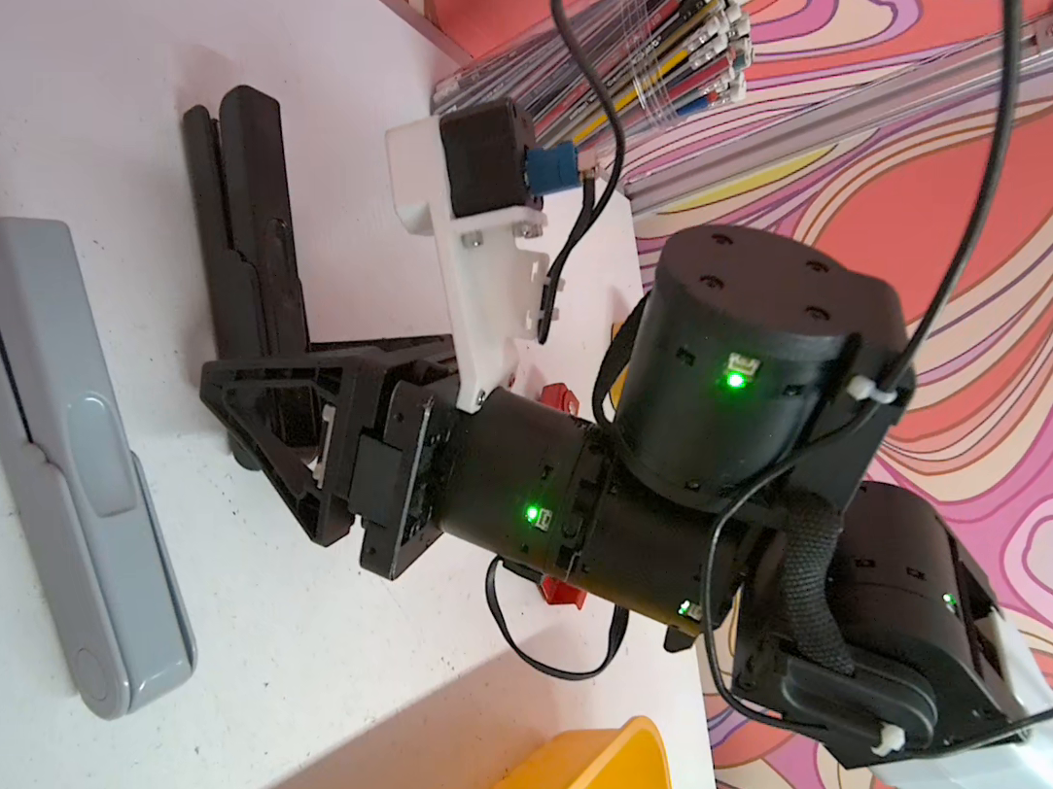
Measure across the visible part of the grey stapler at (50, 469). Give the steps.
Actual size ≈ 3.6 cm
Endpoints: (9, 483), (127, 446)
Size in pixels = √((127 - 9)² + (483 - 446)²) = 124 px
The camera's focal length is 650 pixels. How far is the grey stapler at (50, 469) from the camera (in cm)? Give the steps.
Distance = focal length × actual size / size in pixels = 650 × 3.6 / 124 = 18.9 cm
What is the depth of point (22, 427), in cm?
19.3
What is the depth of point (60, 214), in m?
0.226
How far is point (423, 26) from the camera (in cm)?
44.9
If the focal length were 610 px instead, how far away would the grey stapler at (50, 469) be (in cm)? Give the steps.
Distance = focal length × actual size / size in pixels = 610 × 3.6 / 124 = 17.7 cm
